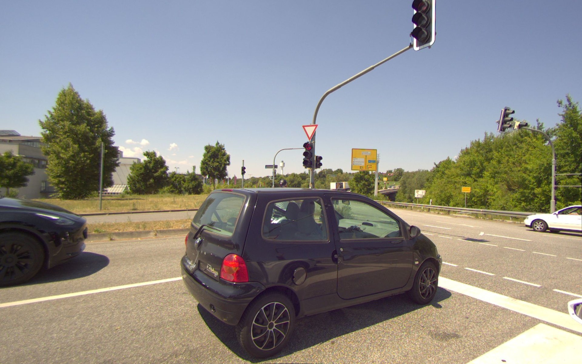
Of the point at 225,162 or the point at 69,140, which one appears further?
the point at 225,162

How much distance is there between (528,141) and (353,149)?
23.7 m

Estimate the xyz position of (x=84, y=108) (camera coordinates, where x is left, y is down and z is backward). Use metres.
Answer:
(15.96, -5.56, -22.78)

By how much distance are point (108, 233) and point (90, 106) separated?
20805 millimetres

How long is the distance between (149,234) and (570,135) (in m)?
31.2

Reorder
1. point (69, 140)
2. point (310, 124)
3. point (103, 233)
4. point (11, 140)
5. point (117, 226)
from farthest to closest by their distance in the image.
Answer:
point (11, 140) > point (69, 140) > point (310, 124) > point (117, 226) > point (103, 233)

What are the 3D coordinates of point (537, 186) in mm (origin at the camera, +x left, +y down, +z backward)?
(-21076, 200, -25745)

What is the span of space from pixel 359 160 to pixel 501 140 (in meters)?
19.5

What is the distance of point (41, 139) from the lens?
74.2 ft

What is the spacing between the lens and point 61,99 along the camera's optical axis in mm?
21927

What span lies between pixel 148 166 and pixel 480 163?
44230mm

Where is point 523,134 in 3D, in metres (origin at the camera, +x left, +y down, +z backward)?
(-24.63, -5.13, -31.91)

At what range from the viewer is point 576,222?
1348cm

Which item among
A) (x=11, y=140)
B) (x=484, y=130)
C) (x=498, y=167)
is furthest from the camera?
(x=11, y=140)

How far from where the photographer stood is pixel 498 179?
119ft

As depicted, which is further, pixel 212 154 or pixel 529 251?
pixel 212 154

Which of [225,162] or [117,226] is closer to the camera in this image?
[117,226]

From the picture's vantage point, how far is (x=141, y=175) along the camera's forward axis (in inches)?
1592

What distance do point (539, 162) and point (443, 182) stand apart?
1918 centimetres

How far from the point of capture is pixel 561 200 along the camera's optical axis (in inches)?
959

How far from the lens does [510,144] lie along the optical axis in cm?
3620

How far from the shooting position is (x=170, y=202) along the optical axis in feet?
62.1

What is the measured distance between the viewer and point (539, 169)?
25964mm
